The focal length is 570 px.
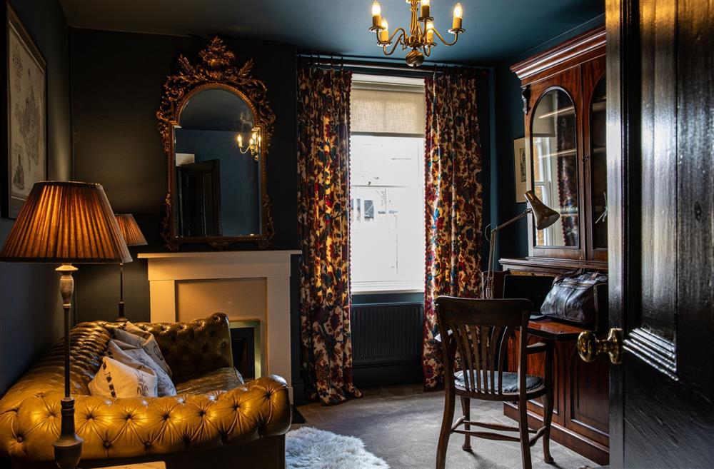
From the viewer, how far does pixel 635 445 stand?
2.84 ft

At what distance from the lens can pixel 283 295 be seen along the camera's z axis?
4203mm

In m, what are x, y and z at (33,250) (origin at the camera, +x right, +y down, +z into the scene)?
(-0.90, 0.05, 1.58)

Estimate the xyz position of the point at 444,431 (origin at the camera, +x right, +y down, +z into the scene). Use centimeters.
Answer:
(43, 97, 279)

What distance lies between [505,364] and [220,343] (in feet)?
6.35

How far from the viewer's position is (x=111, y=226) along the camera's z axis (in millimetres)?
1701

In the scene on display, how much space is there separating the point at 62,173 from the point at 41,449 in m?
2.19

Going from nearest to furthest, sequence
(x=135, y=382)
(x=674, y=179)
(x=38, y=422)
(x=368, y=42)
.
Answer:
(x=674, y=179) < (x=38, y=422) < (x=135, y=382) < (x=368, y=42)

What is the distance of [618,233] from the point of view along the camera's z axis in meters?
0.93

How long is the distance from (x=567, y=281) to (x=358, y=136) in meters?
2.28

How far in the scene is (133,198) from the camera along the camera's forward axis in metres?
4.00

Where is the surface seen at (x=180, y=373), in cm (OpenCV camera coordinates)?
(-107, 84, 342)

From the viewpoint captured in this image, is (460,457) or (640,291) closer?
(640,291)

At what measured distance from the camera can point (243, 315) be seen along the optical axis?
415 cm

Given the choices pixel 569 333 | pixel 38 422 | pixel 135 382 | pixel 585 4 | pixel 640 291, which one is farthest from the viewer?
pixel 585 4

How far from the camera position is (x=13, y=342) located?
2.17m

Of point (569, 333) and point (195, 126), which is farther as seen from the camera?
point (195, 126)

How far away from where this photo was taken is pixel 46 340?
2811mm

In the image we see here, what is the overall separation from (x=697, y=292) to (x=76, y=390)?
2.06 metres

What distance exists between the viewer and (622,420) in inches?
36.4

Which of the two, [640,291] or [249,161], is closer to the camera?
[640,291]

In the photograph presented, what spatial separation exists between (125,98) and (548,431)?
3.46 metres

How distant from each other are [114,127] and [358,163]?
195 centimetres
